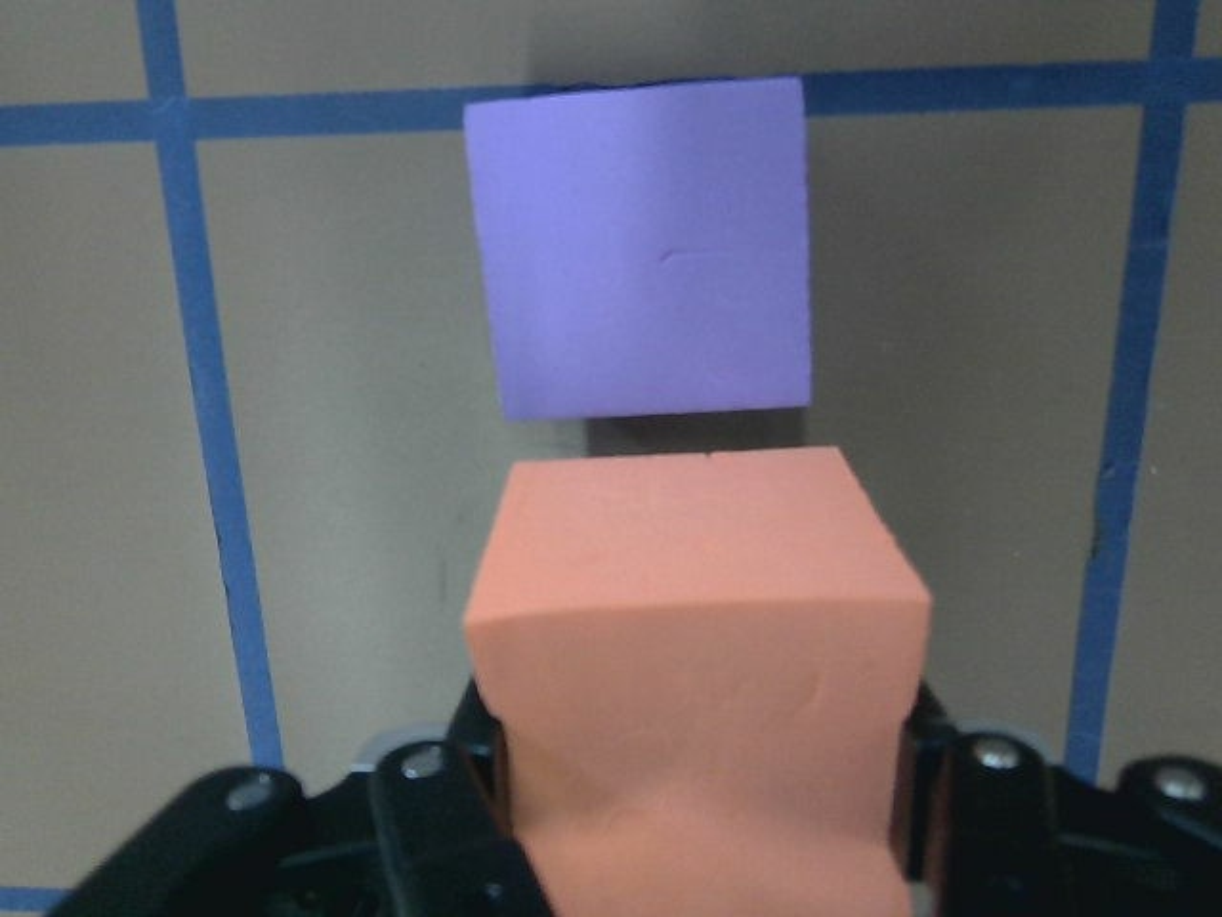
A gripper closing on the purple block at (650, 251) needs an opening of about 5.9 centimeters.
The distance between the lens and the orange block at (697, 629) is 12.0 centimeters.
The purple block at (650, 251) appears at a camera distance of 16.2 centimeters.
